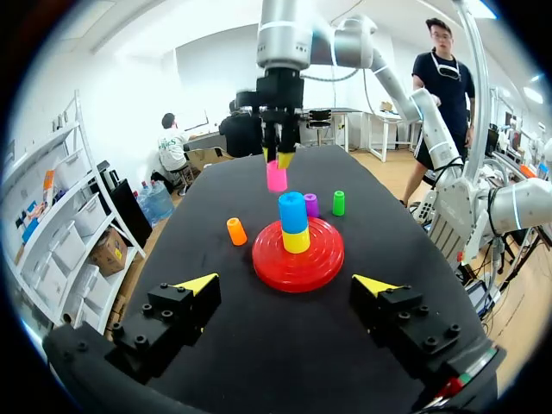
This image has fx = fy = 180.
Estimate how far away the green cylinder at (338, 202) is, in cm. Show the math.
True size ≈ 5.5 cm
Edges: (338, 191), (338, 215)
Apparent size = 215 − 191 = 24 px
Distance from the camera = focal length × true size / apparent size = 180 × 5.5 / 24 = 41.2 cm
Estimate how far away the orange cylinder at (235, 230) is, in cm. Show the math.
True size ≈ 6.0 cm
Edges: (230, 218), (242, 244)
Apparent size = √((242 − 230)² + (244 − 218)²) = 29 px
Distance from the camera = focal length × true size / apparent size = 180 × 6.0 / 29 = 37.2 cm
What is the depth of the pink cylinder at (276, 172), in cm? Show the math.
True size ≈ 6.1 cm
Edges: (276, 160), (276, 191)
Apparent size = 191 − 160 = 31 px
Distance from the camera = focal length × true size / apparent size = 180 × 6.1 / 31 = 35.4 cm
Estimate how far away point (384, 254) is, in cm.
30.0
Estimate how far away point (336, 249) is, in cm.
30.1
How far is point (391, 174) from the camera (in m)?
2.096
